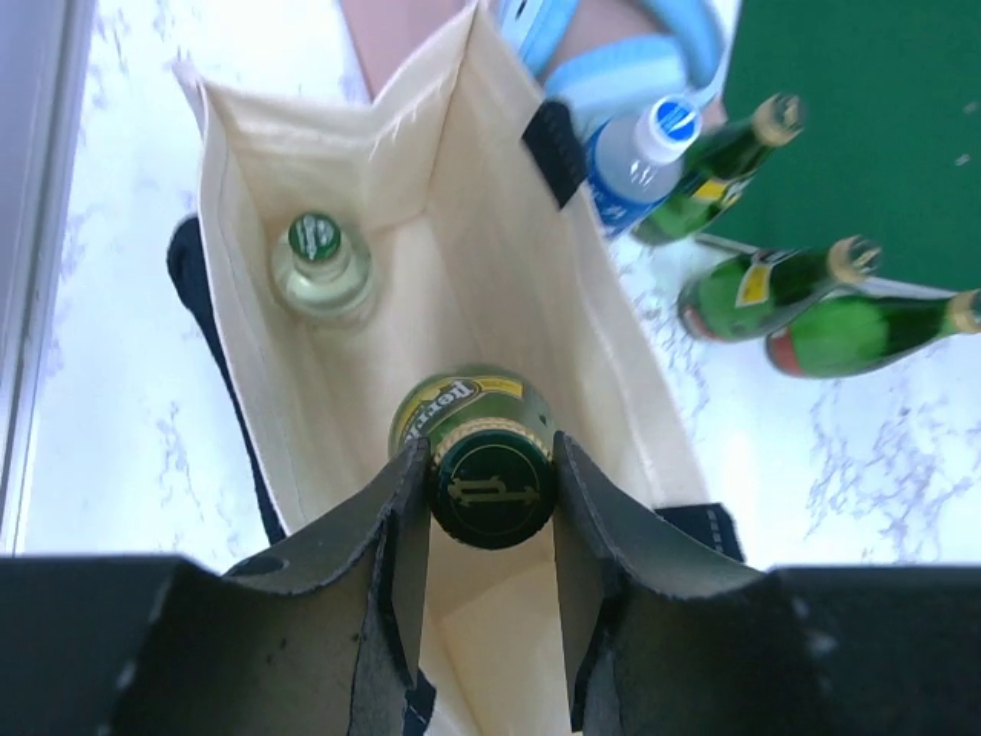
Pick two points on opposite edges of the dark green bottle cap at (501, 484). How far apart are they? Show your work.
True size ≈ 2.1 cm
Endpoints: (431, 484), (554, 484)
Size in the image = 554 - 431 = 123 px
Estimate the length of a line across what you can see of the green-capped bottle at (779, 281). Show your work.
True size ≈ 5.1 cm
Endpoints: (767, 252), (794, 317)
Size in the image = sqrt((794 - 767)^2 + (317 - 252)^2) = 70 px
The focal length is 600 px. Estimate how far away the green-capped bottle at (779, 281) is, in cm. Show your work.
Depth = focal length * true size / size in the image = 600 * 5.1 / 70 = 43.7 cm
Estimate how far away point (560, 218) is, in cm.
28.0
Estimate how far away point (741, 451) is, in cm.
54.4
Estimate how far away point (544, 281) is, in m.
0.323
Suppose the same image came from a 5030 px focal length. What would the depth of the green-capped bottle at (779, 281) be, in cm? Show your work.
Depth = focal length * true size / size in the image = 5030 * 5.1 / 70 = 366.5 cm
